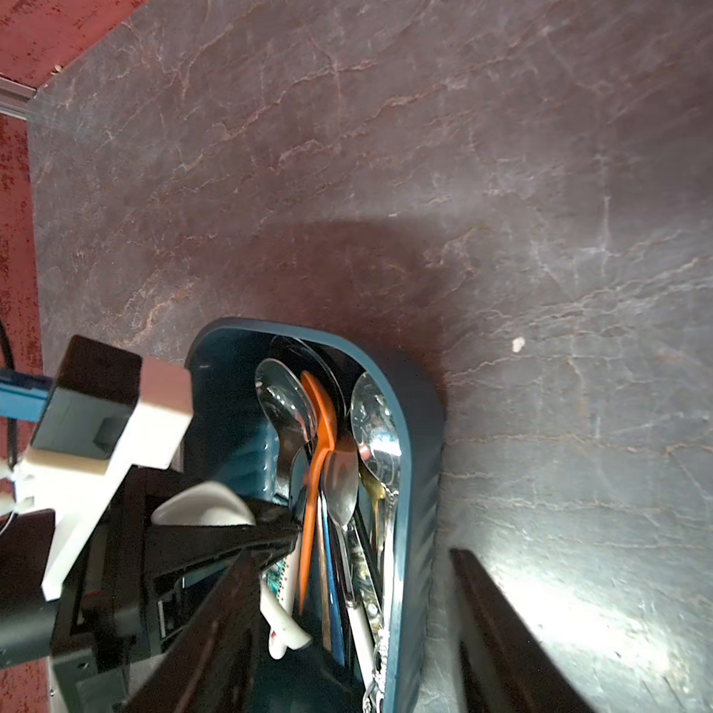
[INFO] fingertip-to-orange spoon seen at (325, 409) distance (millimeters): 126
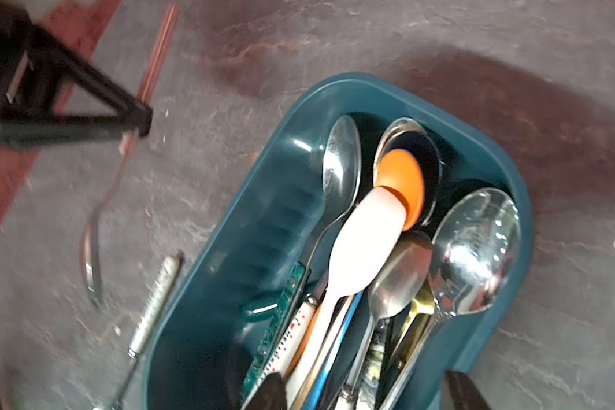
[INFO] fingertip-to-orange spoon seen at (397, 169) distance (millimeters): 137
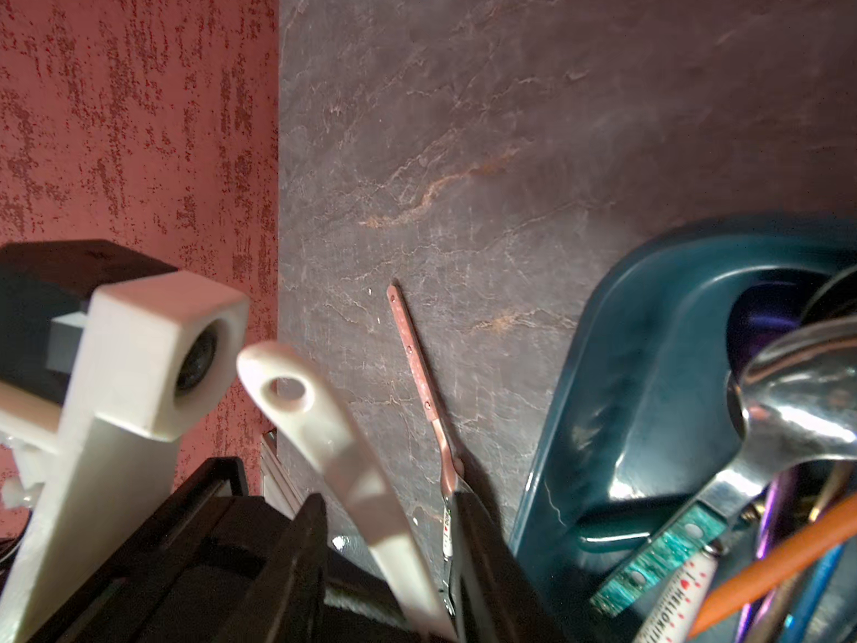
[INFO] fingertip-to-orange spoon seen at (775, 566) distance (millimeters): 154
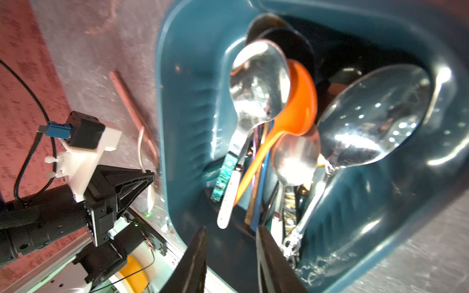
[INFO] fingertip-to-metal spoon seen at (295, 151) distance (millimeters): 66
